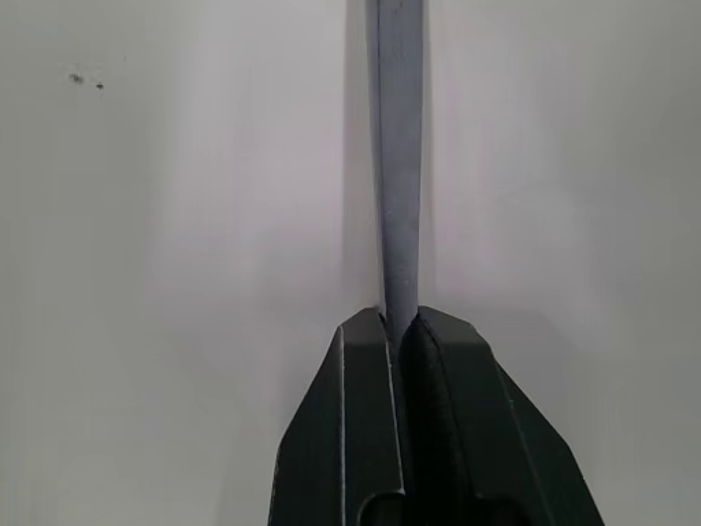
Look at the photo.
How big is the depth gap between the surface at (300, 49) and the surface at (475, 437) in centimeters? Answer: 5.5 centimeters behind.
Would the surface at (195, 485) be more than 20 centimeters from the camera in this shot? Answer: nope
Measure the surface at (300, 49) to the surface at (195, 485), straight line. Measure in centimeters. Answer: About 9.1 centimeters.
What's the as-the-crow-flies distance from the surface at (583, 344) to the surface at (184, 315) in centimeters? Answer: Close to 7.5 centimeters.
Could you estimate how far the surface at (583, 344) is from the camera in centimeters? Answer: Looks like 10.0 centimeters.
